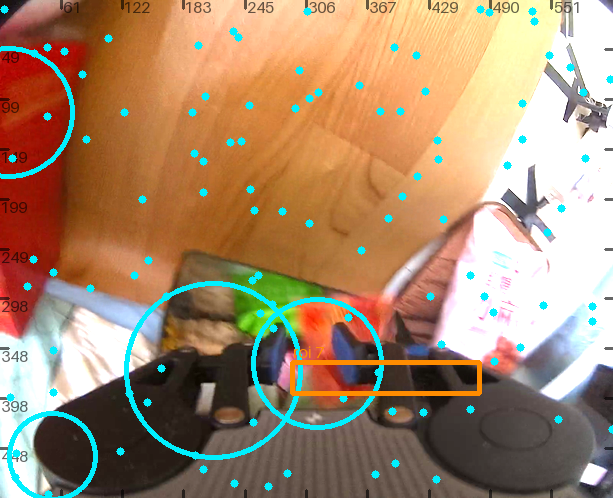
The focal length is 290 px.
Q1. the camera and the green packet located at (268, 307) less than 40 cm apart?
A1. yes

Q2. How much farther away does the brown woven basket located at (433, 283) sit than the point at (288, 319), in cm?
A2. 13.4 cm

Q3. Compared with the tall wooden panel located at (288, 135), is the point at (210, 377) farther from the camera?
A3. no

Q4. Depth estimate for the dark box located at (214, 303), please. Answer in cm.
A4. 16.6 cm

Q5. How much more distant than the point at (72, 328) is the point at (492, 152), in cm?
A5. 6.0 cm

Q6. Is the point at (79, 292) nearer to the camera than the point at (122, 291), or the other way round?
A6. the point at (79, 292)

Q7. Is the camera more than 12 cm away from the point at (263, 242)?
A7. yes

